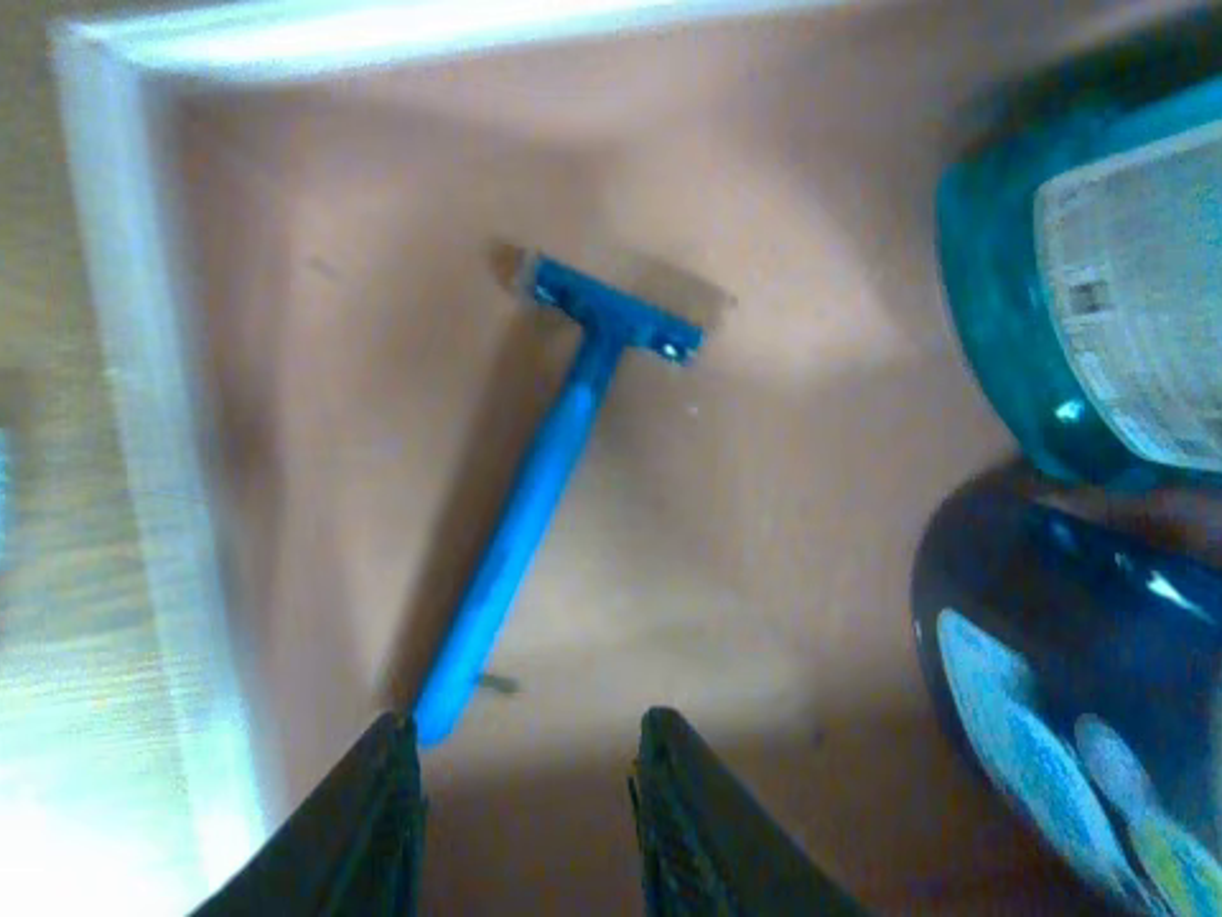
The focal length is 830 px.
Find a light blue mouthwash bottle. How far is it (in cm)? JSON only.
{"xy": [1141, 220], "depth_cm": 13.0}
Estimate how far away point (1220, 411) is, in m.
0.130
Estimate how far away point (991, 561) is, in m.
0.183
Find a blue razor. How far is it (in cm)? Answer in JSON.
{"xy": [622, 319], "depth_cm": 19.1}
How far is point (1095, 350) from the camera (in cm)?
15.0
